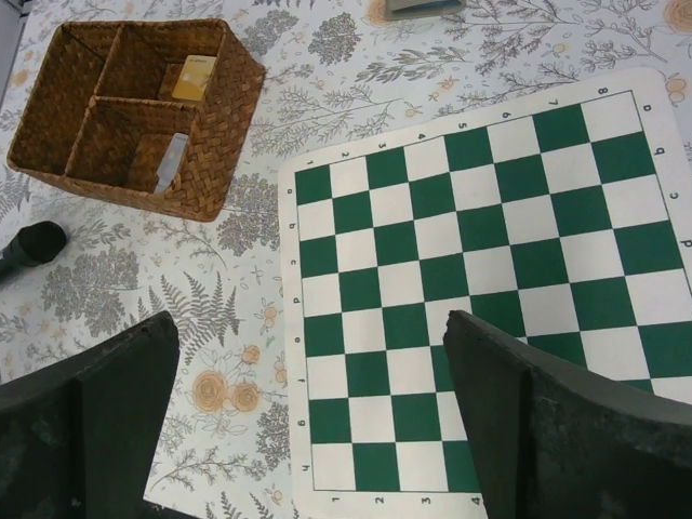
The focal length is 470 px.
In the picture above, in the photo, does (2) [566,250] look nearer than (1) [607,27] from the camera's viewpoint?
Yes

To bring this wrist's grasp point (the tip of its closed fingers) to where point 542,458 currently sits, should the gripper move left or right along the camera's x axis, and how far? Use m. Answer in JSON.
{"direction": "right", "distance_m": 0.048}

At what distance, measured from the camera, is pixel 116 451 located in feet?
0.326

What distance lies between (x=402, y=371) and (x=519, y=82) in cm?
27.1

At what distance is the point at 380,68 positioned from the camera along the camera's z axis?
47.2 cm

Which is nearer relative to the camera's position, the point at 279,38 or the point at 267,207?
the point at 267,207

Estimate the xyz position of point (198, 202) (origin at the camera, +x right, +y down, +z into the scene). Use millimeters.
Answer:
(-147, -56, 457)

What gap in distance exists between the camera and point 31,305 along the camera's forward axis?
55.5cm

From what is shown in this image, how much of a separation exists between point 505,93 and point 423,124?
0.075 meters

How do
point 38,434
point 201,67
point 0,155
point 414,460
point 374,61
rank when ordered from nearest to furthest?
point 38,434
point 414,460
point 374,61
point 201,67
point 0,155

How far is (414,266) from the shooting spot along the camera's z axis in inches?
16.16

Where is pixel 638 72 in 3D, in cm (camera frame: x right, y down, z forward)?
(23.4, -14.9, 39.0)

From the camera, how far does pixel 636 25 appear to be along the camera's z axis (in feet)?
1.317

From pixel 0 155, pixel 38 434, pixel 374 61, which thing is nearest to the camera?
pixel 38 434

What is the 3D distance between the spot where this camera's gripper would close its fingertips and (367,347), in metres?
0.265

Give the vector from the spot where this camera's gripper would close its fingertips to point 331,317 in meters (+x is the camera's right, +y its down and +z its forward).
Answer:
(-0.003, 0.032, 0.275)

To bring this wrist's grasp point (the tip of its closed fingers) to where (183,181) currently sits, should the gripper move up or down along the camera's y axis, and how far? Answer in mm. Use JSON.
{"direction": "up", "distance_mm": 94}

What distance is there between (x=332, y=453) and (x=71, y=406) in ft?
1.124

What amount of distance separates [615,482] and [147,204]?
0.480m

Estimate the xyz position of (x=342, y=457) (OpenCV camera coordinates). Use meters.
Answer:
(-0.004, 0.167, 0.390)

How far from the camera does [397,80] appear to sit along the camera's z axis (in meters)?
0.462

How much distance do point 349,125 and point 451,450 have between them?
30.9 centimetres

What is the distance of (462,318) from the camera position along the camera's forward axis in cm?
13.8

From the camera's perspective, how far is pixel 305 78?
500 millimetres

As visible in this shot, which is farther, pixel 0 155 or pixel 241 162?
pixel 0 155

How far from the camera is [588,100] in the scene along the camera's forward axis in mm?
397

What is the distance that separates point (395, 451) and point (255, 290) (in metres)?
0.196
